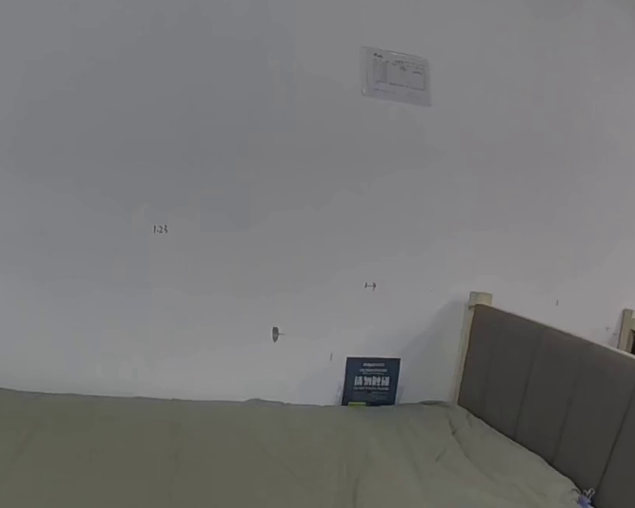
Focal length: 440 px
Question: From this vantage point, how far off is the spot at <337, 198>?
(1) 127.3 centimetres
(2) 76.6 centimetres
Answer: (1)

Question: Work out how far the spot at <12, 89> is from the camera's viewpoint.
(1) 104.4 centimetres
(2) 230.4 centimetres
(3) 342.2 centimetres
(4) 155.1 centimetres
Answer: (1)

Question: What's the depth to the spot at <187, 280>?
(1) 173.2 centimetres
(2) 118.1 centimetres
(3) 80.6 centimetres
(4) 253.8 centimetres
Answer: (2)

